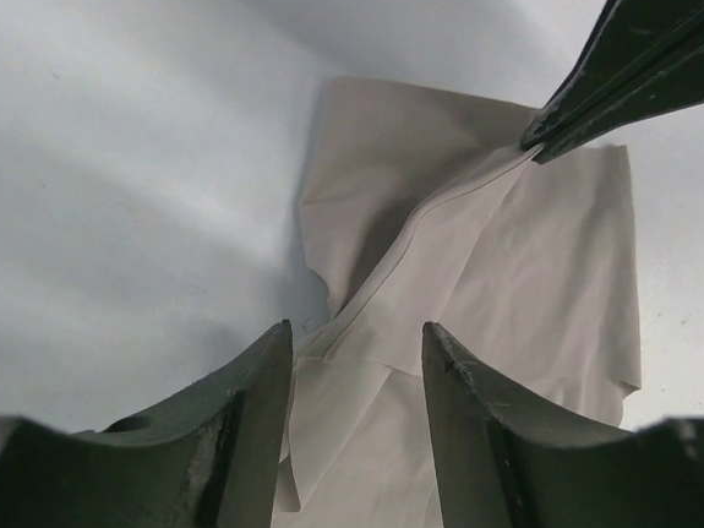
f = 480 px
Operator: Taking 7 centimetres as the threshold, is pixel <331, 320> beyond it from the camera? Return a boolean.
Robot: true
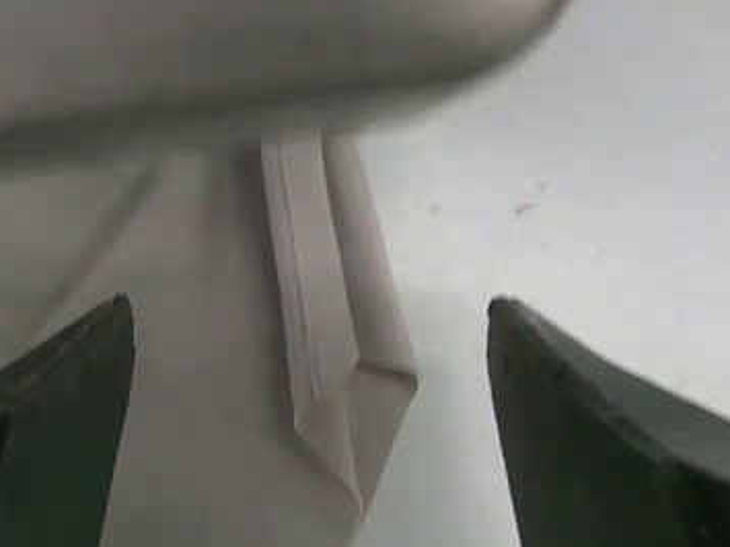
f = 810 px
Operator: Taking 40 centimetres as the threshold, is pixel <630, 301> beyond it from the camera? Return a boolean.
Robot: false
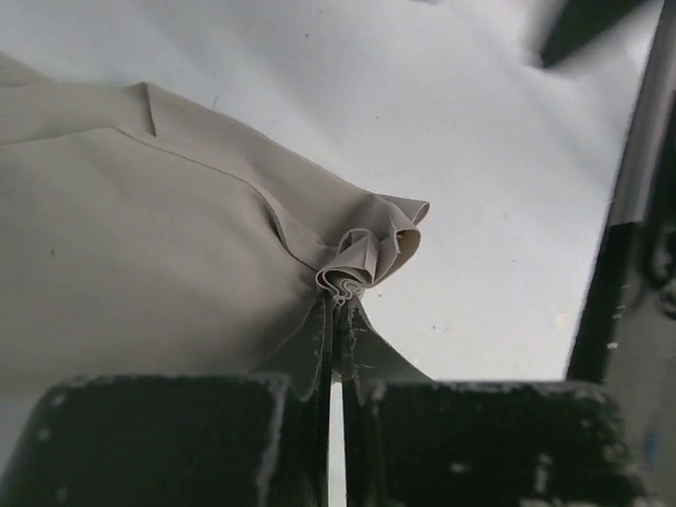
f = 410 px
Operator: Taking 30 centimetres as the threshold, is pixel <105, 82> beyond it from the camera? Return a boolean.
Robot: false
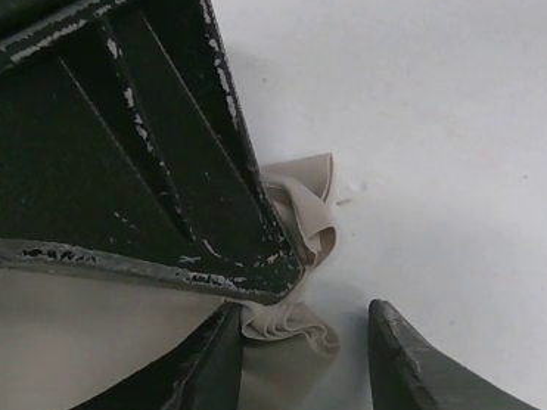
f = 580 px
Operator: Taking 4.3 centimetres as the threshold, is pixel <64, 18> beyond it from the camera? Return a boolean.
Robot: true
